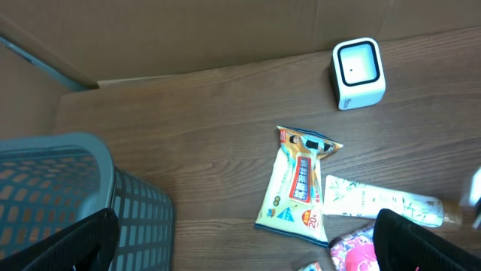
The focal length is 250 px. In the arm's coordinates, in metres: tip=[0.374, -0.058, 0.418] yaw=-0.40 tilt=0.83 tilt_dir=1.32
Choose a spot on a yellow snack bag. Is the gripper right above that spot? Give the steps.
Yellow snack bag: at (289, 215)
Spot straight below the gripper: (275, 227)
Gap right in the picture ≈ 0.028 m
Gap up in the picture ≈ 0.022 m
Picture right, in the arm's axes = (cos(yaw), sin(yaw)) = (cos(-0.40), sin(-0.40)) = (0.921, -0.389)
Picture up, in the arm's axes = (-sin(yaw), cos(yaw)) = (0.389, 0.921)
Move = gap right × picture right + gap up × picture up = 0.028 × (0.921, -0.389) + 0.022 × (0.389, 0.921) = (0.034, 0.009) m
New position = tip + move = (0.374, -0.058) + (0.034, 0.009) = (0.408, -0.049) m
Length of the move = √(0.034² + 0.009²) = 0.035 m
Lined up (within 0.02 m)? 0.035 ≥ 0.02, so no
